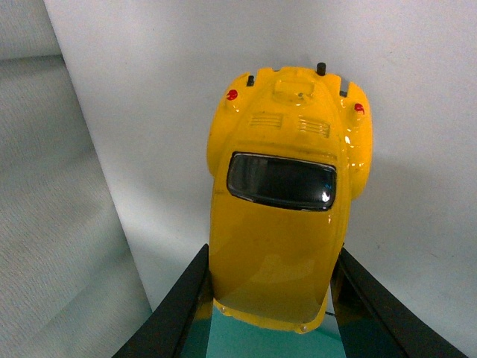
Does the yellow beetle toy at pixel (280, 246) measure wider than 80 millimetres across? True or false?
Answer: False
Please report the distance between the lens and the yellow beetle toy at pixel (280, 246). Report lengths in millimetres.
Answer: 75 millimetres
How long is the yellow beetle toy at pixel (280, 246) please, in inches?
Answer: 3.0 inches
